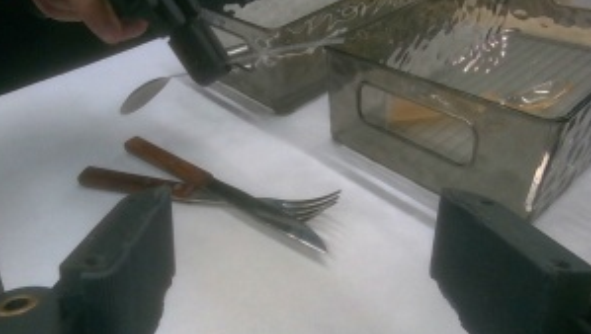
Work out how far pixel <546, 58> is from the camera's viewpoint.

40.2 cm.

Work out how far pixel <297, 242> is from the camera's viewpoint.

25.9 cm.

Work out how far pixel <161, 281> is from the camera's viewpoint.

8.8 cm.

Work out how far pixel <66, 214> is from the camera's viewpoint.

29.9 cm.

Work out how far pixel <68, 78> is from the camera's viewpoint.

48.3 cm.

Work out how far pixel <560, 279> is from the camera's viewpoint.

6.8 cm.

